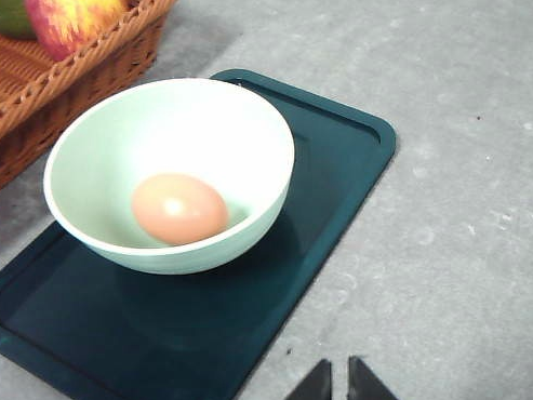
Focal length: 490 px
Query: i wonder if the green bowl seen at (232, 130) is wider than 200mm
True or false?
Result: false
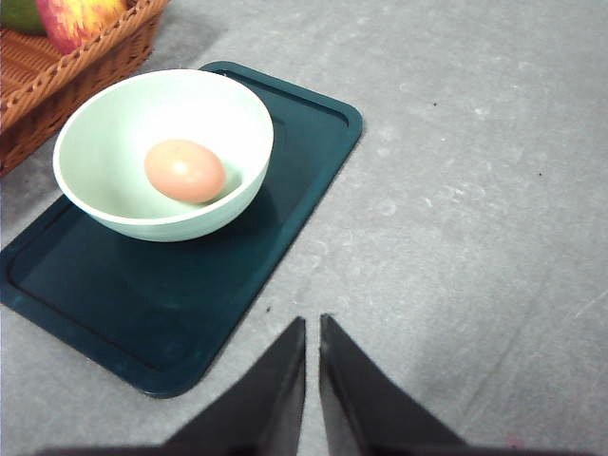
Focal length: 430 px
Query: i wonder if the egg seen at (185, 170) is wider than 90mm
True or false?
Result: false
